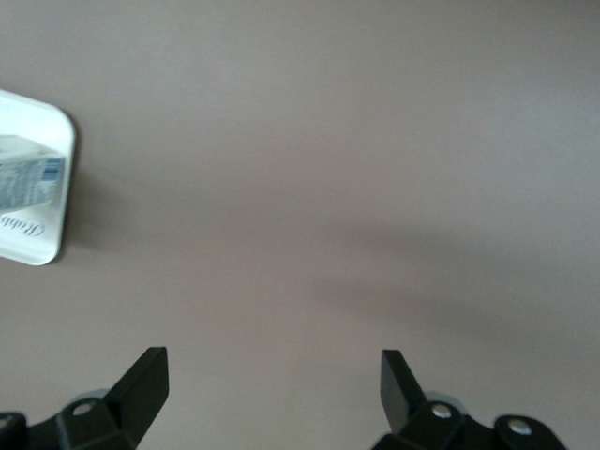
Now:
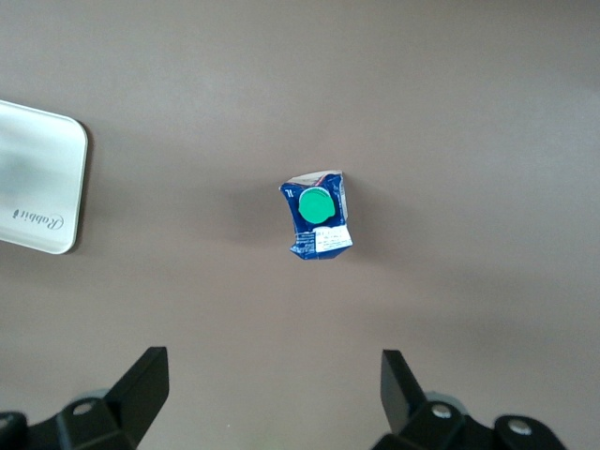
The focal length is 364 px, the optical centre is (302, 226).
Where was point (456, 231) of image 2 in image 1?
[494, 258]
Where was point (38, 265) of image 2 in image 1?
[14, 275]
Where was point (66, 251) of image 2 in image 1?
[48, 262]
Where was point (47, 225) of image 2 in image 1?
[24, 231]
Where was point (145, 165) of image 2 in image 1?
[145, 167]
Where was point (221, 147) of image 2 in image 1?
[237, 152]
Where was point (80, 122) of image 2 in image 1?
[65, 111]
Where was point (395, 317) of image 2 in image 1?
[420, 345]
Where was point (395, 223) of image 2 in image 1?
[429, 247]
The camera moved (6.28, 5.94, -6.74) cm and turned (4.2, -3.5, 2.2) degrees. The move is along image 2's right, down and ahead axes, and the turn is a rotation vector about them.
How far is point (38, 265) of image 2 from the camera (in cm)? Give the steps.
Match in image 1: (14, 275)
Lens distortion: small
Corrected for the turn = (14, 275) rotated by (-4.2, 3.5, -2.2) degrees = (48, 310)
Disparity in y = 310 - 265 = 45 px
Pixels from centre = 310 - 226 = 84 px
Depth = (focal length * move down - pixels from centre * move ahead) / disparity = (364 * 5.94 - 84 * (-6.74)) / 45 = (2162.16 - (-566.16)) / 45 = 2728.32 / 45 = 60.6 cm
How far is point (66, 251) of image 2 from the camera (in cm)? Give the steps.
Match in image 1: (48, 262)
Lens distortion: small
Corrected for the turn = (48, 262) rotated by (-4.2, 3.5, -2.2) degrees = (79, 296)
Disparity in y = 296 - 251 = 45 px
Pixels from centre = 296 - 226 = 70 px
Depth = (focal length * move down - pixels from centre * move ahead) / disparity = (364 * 5.94 - 70 * (-6.74)) / 45 = (2162.16 - (-471.8)) / 45 = 2633.96 / 45 = 58.5 cm
